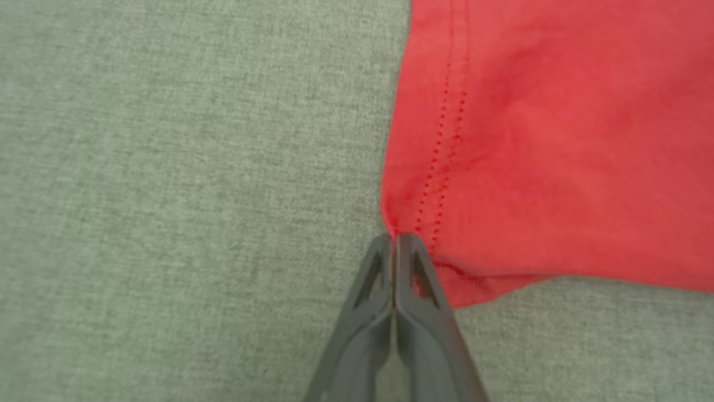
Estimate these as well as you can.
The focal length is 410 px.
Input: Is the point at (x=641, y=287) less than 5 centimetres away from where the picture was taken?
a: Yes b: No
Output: b
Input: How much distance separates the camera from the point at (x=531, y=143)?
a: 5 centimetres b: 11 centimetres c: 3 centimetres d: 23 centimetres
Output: b
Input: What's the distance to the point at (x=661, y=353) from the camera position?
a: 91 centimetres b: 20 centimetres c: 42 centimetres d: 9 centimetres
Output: d
